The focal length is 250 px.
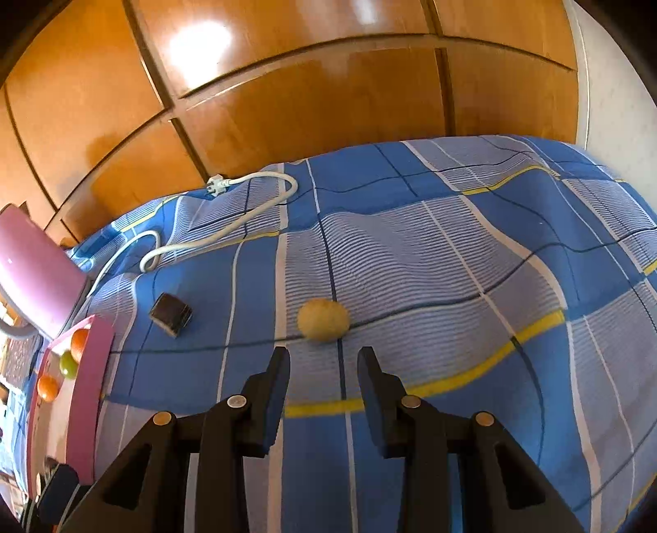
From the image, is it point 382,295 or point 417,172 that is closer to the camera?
point 382,295

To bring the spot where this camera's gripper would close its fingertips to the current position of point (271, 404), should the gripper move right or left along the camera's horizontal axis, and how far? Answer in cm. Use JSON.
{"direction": "left", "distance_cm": 1.9}

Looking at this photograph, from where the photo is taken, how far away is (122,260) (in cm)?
29.3

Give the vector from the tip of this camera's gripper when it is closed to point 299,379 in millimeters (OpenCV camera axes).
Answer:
(-14, 16, 4)

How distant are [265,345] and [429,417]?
111 millimetres

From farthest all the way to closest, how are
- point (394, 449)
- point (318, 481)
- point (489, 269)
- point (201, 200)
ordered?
point (201, 200), point (489, 269), point (318, 481), point (394, 449)

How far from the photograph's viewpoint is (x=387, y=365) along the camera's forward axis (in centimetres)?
12.4

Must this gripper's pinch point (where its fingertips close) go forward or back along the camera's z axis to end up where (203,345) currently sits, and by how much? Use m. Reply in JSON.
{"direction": "forward", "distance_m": 0.035}

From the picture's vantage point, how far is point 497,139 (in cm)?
25.5

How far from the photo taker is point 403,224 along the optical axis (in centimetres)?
19.1

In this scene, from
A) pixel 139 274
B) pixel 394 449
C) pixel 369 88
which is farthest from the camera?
pixel 369 88

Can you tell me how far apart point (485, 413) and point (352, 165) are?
0.903 ft

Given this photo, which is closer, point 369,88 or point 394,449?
point 394,449

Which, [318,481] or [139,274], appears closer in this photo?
[318,481]

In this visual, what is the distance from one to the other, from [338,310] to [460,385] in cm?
7.7

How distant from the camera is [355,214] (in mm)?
210

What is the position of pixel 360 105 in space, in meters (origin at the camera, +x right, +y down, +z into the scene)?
(0.051, -0.248, 0.281)

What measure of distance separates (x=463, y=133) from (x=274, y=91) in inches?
11.55

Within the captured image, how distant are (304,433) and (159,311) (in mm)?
136

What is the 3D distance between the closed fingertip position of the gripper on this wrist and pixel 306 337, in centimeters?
1.8

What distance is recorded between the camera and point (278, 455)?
0.10 metres

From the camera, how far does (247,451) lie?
0.203 ft

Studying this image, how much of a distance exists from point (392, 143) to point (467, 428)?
326 mm

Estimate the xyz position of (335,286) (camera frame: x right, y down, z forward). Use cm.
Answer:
(0.8, 0.1, 16.9)

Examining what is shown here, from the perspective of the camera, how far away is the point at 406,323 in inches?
5.40

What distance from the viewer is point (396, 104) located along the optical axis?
278 millimetres

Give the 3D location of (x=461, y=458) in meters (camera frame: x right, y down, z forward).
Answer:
(0.045, 0.056, 0.059)
